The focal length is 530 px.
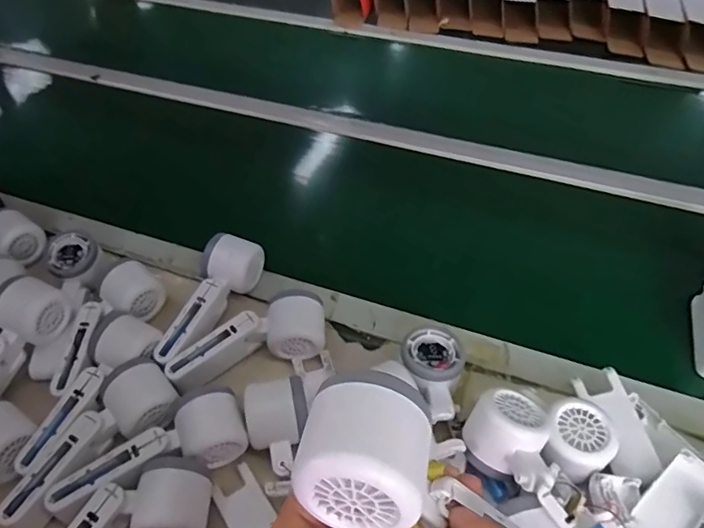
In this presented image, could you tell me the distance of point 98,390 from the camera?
46.4 cm

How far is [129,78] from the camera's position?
0.891 metres

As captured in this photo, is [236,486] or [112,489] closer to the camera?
[112,489]

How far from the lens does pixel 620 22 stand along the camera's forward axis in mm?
994

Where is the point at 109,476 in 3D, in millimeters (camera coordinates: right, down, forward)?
(-197, 172, 414)

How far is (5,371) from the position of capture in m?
0.463

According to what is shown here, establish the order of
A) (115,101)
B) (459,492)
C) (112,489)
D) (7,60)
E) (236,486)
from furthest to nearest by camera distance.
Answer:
(7,60) → (115,101) → (236,486) → (112,489) → (459,492)

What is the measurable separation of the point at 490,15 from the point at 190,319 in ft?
2.778

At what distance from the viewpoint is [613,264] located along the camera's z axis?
0.641 metres

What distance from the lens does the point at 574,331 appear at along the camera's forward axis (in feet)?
2.127

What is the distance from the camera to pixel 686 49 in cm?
95.3

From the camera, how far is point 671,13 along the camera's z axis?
97.1 cm

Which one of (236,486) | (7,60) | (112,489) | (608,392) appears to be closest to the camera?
(112,489)

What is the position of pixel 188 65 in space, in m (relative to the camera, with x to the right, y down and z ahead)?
(-0.354, -0.428, 1.111)

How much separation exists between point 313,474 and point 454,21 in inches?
39.60

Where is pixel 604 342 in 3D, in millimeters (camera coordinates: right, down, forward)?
(285, 90, 636)

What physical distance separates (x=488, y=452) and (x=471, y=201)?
342 mm

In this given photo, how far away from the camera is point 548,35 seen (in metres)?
1.021

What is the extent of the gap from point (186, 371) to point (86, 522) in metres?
0.148

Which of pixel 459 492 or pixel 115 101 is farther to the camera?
pixel 115 101

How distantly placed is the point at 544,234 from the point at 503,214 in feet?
0.174

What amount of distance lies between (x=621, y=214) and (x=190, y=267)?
1.651 ft

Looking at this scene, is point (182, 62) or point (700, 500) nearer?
point (700, 500)
